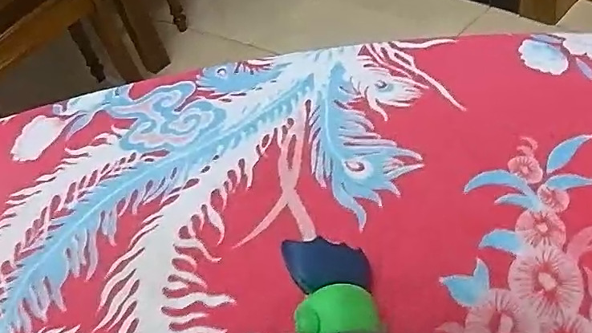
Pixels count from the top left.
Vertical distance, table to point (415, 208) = 0.0 cm
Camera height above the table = 12.8 cm
